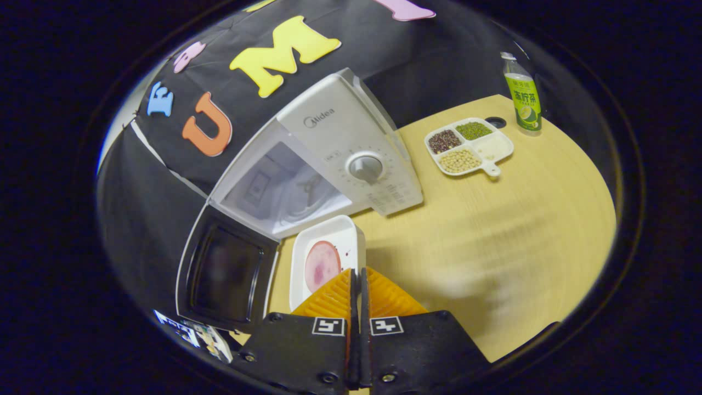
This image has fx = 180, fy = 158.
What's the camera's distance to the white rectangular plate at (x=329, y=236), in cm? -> ~21.9 cm
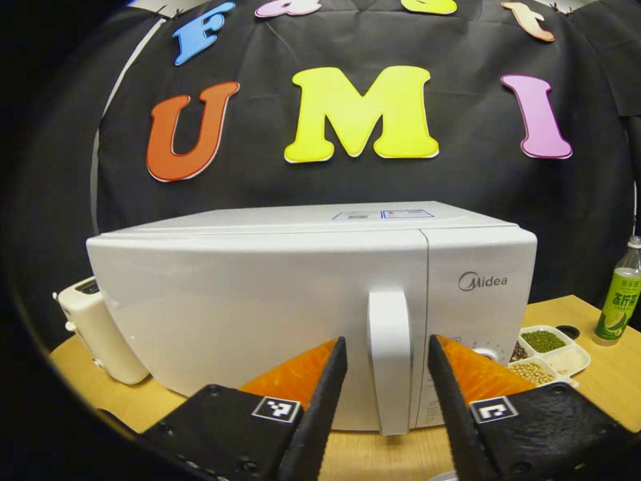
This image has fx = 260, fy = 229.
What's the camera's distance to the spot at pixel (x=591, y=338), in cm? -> ~19.7 cm
